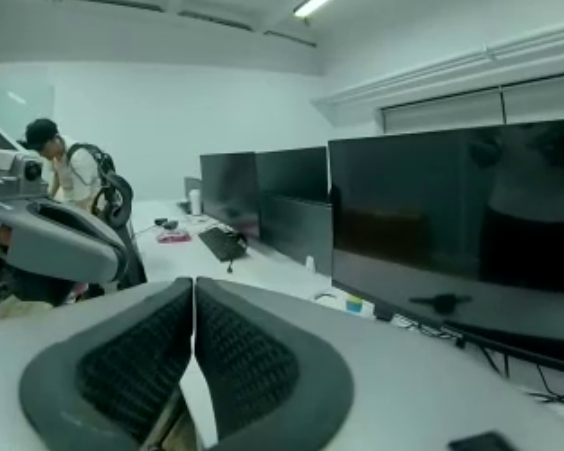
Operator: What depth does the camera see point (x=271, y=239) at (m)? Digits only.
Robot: 1.317
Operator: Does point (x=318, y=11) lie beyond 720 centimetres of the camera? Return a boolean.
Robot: False
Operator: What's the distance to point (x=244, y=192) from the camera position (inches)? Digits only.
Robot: 46.0
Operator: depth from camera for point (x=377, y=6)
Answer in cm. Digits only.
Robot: 315.5
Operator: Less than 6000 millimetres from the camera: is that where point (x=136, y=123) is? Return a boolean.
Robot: True
